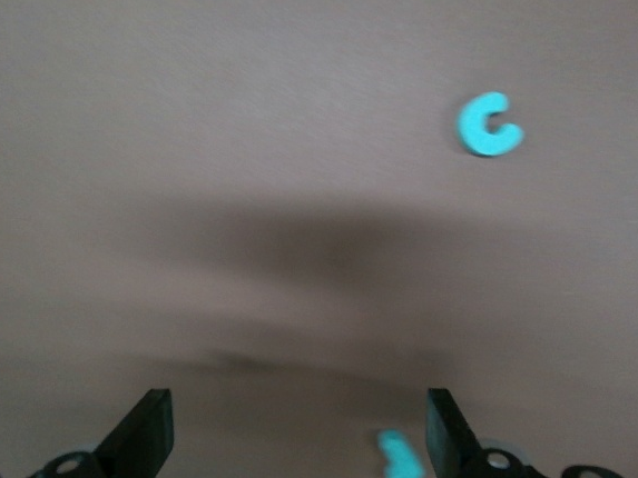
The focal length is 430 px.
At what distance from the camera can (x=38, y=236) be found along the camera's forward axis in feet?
0.626

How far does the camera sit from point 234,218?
0.616 feet

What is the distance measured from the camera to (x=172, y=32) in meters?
0.174

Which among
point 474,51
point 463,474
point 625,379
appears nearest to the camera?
point 463,474

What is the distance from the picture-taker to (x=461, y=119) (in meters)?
0.174

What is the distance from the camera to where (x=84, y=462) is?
10.5 cm

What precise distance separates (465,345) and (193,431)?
0.135 metres

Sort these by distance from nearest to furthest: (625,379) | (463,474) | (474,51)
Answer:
(463,474), (474,51), (625,379)

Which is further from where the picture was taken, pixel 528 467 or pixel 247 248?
pixel 247 248

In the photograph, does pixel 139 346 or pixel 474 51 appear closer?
pixel 474 51

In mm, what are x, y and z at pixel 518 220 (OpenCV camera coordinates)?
(87, -8, 185)

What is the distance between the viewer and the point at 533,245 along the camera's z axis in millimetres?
187

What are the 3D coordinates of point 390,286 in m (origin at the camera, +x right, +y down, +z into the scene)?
(0.032, 0.021, 0.192)

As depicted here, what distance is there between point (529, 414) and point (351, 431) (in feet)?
0.279

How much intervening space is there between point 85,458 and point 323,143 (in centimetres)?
13.4

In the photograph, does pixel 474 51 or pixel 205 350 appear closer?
pixel 474 51

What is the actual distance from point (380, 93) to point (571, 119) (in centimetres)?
8.1

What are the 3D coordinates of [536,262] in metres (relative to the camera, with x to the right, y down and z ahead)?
(0.096, 0.011, 0.189)

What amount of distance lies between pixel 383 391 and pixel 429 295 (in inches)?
2.01

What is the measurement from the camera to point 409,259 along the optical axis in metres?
0.190

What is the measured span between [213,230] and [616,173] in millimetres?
176

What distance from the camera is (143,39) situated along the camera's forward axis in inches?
6.89

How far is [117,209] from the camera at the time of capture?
188mm
